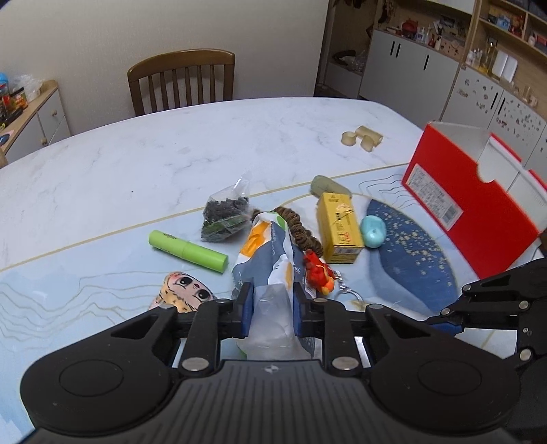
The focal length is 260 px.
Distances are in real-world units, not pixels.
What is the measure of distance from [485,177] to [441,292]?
1.230ft

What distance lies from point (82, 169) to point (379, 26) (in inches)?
108.68

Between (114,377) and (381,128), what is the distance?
1.898 ft

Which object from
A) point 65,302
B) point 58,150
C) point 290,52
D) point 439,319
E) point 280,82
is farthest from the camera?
point 280,82

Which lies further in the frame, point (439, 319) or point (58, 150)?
point (58, 150)

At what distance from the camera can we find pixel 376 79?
2.08 meters

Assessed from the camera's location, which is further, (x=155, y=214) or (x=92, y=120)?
(x=92, y=120)

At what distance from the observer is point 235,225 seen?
0.23 m

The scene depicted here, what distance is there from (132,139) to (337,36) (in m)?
3.02

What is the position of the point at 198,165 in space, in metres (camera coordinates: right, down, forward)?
(-0.099, -0.085, 0.334)

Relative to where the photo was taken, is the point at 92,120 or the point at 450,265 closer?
the point at 450,265

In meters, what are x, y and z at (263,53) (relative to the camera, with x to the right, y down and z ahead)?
(-0.034, -0.826, 1.015)

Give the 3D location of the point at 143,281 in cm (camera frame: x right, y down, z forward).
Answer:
(-11.8, 5.0, 21.4)

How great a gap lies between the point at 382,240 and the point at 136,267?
0.25 m

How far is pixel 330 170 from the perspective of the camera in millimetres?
352

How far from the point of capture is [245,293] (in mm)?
120

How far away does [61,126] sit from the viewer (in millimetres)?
711

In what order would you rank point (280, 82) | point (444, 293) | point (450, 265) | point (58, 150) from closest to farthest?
point (444, 293)
point (450, 265)
point (58, 150)
point (280, 82)

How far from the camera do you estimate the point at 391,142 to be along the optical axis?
44.8cm

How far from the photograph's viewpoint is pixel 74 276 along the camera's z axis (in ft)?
0.67

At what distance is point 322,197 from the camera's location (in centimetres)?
26.8

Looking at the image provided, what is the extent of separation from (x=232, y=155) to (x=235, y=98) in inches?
37.55

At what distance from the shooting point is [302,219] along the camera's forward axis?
0.931ft
